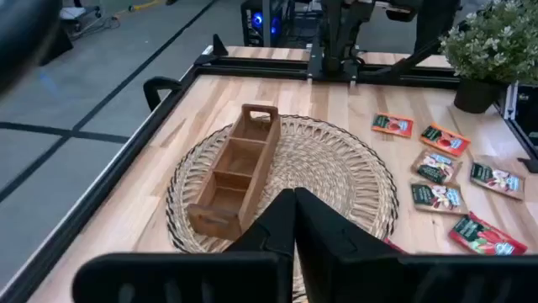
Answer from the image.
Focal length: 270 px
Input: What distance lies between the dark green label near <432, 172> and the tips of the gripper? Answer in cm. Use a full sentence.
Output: The straight-line distance between the gripper tips and the dark green label near <432, 172> is 44.5 cm.
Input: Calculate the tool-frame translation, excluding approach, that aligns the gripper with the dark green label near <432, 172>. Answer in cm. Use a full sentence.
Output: The in-plane displacement from the gripper axis to the dark green label near <432, 172> amounts to 26.7 cm to the right and 13.4 cm down.
